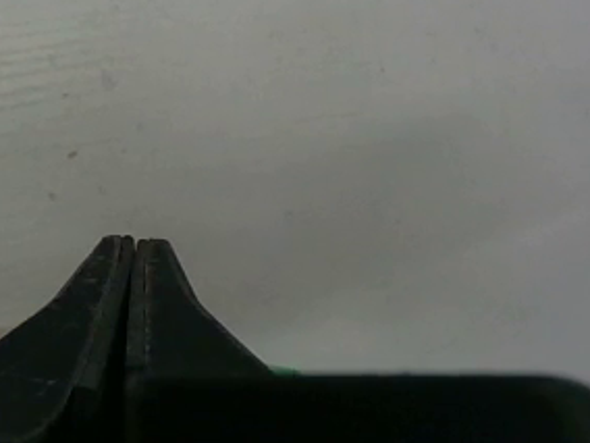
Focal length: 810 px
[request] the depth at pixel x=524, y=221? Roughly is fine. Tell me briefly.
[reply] Around 42 cm.
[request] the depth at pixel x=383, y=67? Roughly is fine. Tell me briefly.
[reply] Around 36 cm.
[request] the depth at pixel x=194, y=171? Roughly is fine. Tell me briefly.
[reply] Around 29 cm.
